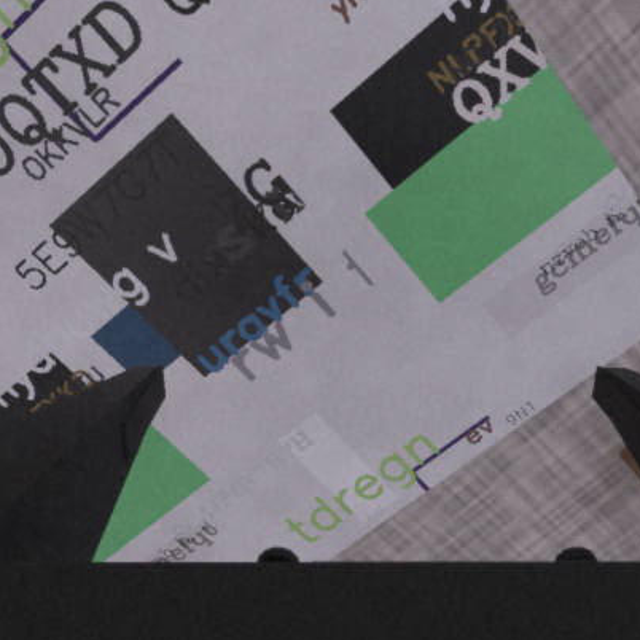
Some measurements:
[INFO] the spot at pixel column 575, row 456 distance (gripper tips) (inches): 3
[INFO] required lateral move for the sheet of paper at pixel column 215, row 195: left
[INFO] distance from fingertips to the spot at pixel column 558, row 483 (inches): 3
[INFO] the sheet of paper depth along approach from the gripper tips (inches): 1
